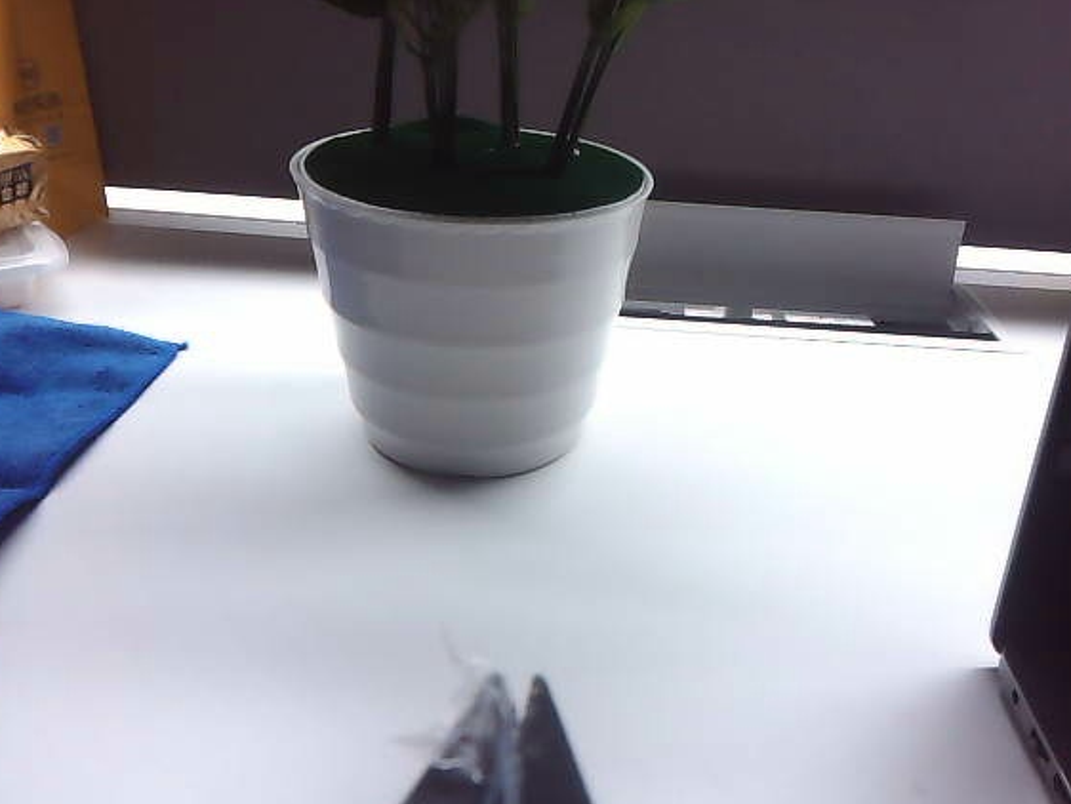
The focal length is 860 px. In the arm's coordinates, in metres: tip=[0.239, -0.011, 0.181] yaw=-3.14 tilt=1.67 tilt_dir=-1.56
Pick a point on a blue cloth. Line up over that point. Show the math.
Blue cloth: pixel (50, 401)
Where the gripper would land: below the image
Offset right in the image ~ -0.261 m
Offset up in the image ~ 0.313 m
Image right, in the arm's axes = (cos(yaw), sin(yaw)) = (cos(-3.14), sin(-3.14)) = (-1.000, -0.002)
Image up, in the arm's axes = (-sin(yaw), cos(yaw)) = (0.002, -1.000)
Move = offset right * image right + offset up * image up = -0.261 * (-1.000, -0.002) + 0.313 * (0.002, -1.000) = (0.262, -0.312) m
Goal = tip + move = (0.239, -0.011) + (0.262, -0.312) = (0.501, -0.323) m
Length of the move = sqrt(0.262**2 + (-0.312)**2) = 0.407 m
Already lined up (within 0.02 m)? 0.407 >= 0.02, so no
